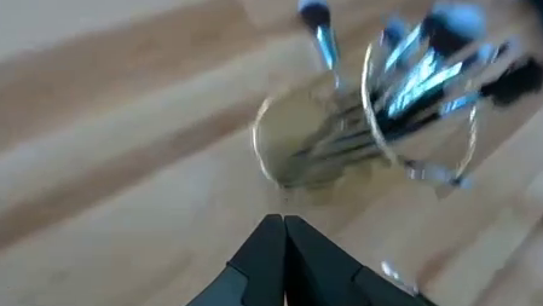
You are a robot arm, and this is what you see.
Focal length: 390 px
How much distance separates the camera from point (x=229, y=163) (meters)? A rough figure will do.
0.25 m or so.
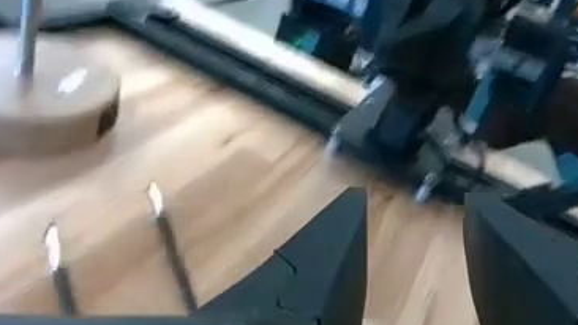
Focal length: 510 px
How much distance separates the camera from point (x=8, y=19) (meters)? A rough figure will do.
0.52 m or so.
